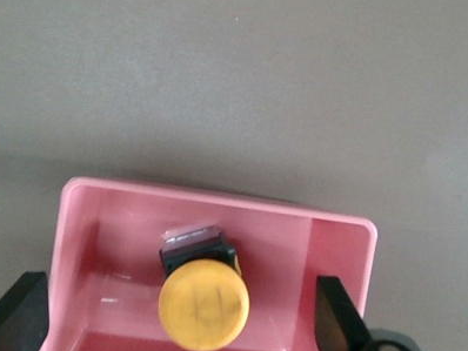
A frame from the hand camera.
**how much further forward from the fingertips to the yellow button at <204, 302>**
0.027 metres ahead.

